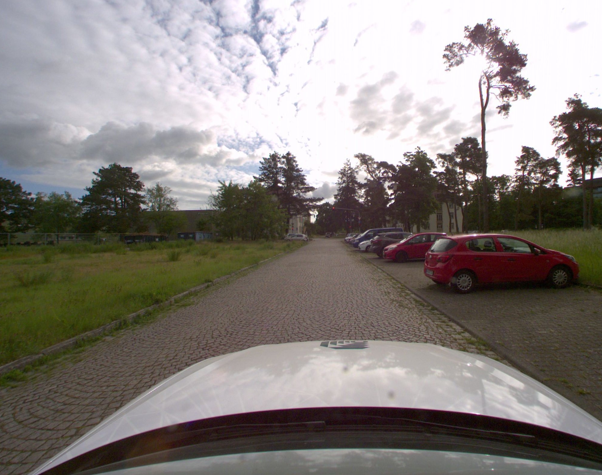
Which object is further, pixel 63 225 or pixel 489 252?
pixel 63 225

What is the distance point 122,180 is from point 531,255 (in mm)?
85070

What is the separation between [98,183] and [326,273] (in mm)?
76762

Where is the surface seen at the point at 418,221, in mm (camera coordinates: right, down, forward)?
(25226, -3384, 59522)

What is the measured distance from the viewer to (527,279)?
22.1 feet

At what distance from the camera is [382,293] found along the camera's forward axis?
721 cm

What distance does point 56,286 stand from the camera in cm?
1018

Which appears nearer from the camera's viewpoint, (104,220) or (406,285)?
(406,285)

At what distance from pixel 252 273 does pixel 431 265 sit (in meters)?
7.23

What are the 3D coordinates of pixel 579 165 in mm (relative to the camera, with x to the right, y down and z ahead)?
(44132, -11261, 40429)

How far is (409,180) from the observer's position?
164 ft

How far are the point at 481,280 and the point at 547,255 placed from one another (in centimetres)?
185

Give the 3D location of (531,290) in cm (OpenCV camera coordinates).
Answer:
(571, 131, 657)

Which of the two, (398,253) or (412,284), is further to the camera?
(398,253)

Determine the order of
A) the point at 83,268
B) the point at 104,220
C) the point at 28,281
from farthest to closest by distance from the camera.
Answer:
the point at 104,220, the point at 83,268, the point at 28,281

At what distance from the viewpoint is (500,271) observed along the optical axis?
6795 mm

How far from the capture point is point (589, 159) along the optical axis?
1380 inches

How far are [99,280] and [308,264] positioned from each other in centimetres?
815

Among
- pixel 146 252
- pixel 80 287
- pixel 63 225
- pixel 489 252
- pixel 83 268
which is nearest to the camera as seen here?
pixel 489 252

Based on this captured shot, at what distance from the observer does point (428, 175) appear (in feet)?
201

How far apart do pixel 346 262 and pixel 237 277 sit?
5700 millimetres

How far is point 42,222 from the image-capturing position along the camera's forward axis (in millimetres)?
78951

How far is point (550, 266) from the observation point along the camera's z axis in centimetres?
664
